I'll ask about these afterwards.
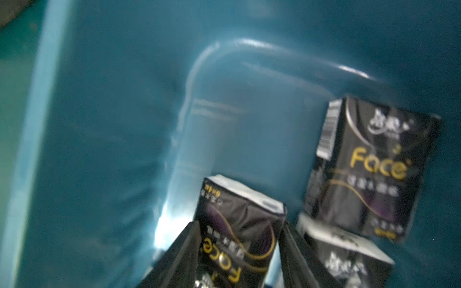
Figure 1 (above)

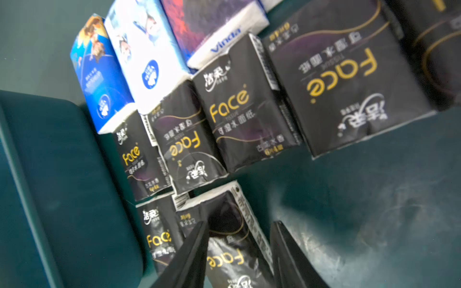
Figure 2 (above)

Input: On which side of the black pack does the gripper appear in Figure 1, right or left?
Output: left
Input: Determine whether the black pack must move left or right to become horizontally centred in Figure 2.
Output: left
